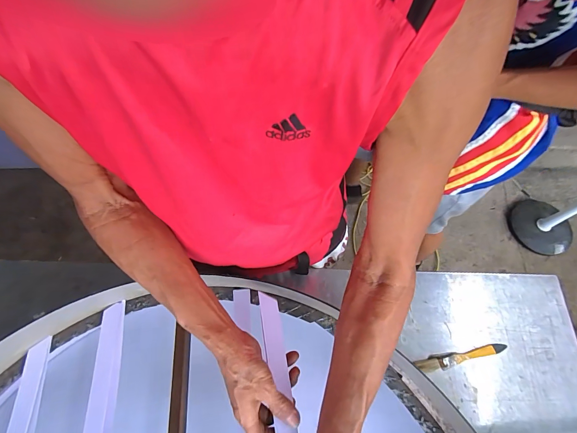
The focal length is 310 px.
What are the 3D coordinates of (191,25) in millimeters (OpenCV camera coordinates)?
(-54, -106, 173)

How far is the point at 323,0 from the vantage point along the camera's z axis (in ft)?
0.554

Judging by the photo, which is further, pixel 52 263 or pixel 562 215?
pixel 562 215

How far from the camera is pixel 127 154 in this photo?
26.2 cm

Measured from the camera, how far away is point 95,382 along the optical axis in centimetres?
47.3

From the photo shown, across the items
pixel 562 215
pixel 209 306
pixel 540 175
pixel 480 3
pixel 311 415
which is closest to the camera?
pixel 480 3

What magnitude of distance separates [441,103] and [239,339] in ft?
1.106

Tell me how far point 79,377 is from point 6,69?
0.554 metres

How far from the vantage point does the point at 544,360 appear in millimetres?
558

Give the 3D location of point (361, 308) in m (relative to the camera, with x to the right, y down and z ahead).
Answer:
(0.085, 0.108, 0.363)

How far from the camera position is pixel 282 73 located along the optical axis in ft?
0.642

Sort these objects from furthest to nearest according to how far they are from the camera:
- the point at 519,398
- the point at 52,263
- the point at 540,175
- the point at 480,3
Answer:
the point at 540,175
the point at 52,263
the point at 519,398
the point at 480,3

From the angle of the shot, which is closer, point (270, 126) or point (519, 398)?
point (270, 126)

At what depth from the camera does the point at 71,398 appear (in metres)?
0.537

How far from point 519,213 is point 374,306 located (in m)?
1.530

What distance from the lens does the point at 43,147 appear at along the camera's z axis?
11.03 inches

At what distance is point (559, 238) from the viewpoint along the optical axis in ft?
4.712

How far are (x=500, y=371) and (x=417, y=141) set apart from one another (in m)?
0.540

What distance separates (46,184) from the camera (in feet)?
5.240

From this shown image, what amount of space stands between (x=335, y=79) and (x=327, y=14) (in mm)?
38

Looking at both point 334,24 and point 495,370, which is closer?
point 334,24

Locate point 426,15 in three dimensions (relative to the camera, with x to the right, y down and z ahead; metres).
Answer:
(0.077, -0.112, 0.174)

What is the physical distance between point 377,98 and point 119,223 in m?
0.330
